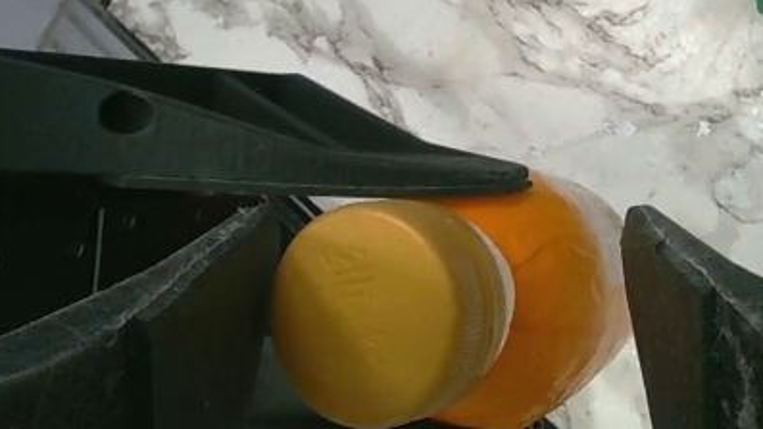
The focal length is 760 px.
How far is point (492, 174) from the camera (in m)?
0.15
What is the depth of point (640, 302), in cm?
13.5
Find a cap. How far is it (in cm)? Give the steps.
Position in the image: (391, 312)
Edge pixels: (271, 314), (510, 314)
Span in the image = 510 - 271 = 239 px
Physical span ≈ 4.2 cm
Distance = focal length * physical span / span in the image = 760 * 4.2 / 239 = 13.4 cm
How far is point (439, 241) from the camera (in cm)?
12.5
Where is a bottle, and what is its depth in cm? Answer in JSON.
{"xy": [460, 312], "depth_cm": 12.1}
